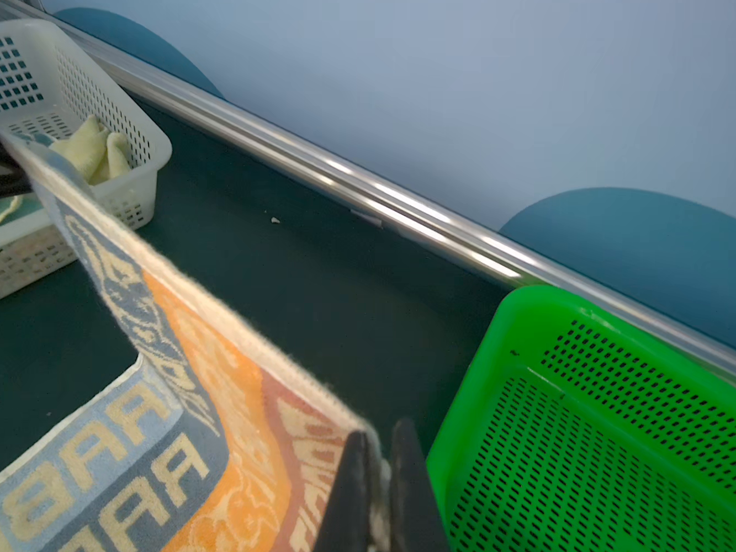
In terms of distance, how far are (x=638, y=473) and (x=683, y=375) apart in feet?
0.339

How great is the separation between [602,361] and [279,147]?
0.411m

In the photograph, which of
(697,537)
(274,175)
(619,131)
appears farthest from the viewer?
(274,175)

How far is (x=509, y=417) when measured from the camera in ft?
1.272

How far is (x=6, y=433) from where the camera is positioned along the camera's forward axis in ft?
1.034

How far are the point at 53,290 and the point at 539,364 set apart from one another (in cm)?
51.6

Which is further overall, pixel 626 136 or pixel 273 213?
pixel 273 213

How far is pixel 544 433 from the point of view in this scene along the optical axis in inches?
15.14

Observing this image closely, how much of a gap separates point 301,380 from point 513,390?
364 millimetres

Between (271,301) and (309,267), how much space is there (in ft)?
0.199

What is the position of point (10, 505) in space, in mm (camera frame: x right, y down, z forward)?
(-272, 161, 293)

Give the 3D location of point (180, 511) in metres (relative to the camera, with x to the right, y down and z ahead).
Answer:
(-0.149, 0.172, 0.308)

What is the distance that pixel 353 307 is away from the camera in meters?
0.430

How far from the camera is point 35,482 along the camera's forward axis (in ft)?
0.989

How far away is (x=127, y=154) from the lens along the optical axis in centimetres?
43.3

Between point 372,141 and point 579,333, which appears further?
point 372,141

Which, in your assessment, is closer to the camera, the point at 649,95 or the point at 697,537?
the point at 649,95

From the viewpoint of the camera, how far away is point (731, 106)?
0.891 ft

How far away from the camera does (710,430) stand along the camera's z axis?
1.151ft

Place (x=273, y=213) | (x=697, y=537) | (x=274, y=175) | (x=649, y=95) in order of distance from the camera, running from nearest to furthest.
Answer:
1. (x=649, y=95)
2. (x=697, y=537)
3. (x=273, y=213)
4. (x=274, y=175)

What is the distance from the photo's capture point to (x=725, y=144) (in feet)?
0.950

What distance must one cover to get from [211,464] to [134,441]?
69mm

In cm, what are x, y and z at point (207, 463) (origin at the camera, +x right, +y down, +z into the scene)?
(-13.6, 14.6, 32.7)
